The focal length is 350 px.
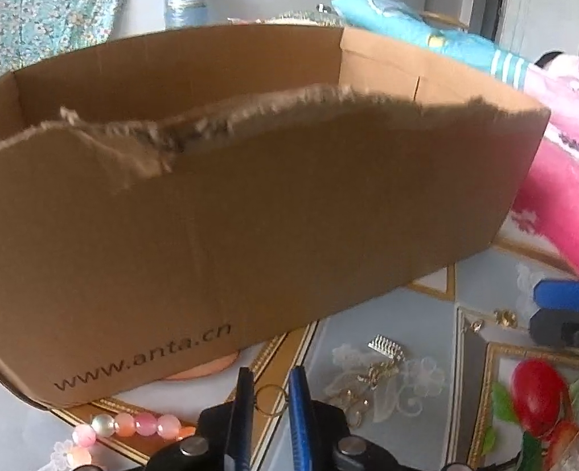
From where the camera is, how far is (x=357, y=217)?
0.435 ft

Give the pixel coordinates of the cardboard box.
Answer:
[208,232]

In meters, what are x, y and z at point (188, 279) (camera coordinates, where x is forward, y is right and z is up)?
(0.109, -0.033, -0.014)

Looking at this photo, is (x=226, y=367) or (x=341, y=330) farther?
(x=341, y=330)

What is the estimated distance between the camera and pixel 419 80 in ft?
0.837

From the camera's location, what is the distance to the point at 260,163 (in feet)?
0.310

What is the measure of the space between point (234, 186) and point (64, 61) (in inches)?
9.08

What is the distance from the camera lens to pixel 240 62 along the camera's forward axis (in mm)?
286

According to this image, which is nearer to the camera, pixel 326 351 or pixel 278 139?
pixel 278 139

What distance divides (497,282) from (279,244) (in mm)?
173

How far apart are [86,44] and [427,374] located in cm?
222.8

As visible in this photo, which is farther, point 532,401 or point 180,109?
point 180,109

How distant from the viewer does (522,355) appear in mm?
164

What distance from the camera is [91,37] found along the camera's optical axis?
5.120 feet

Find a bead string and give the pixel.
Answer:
(127, 425)

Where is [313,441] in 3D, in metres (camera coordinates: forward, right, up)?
(0.077, 0.007, -0.051)

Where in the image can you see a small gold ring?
(270,400)

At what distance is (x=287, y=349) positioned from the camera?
0.157 metres

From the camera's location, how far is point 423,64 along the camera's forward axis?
0.244 metres

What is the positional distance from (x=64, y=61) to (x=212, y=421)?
0.274 m
